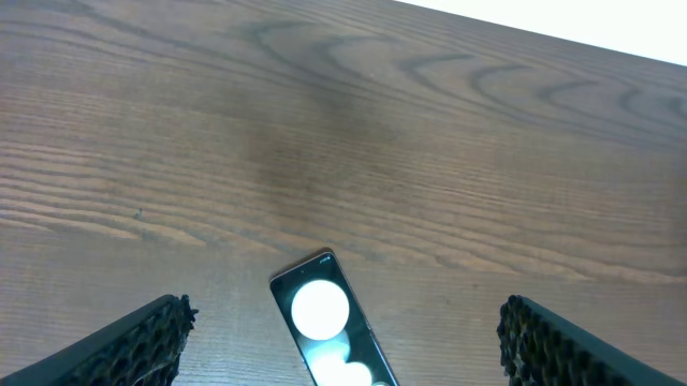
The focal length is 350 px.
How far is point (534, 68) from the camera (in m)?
0.490
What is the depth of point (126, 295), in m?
0.315
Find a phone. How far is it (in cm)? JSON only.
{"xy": [335, 339], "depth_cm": 33.5}
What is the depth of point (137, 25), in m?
0.389
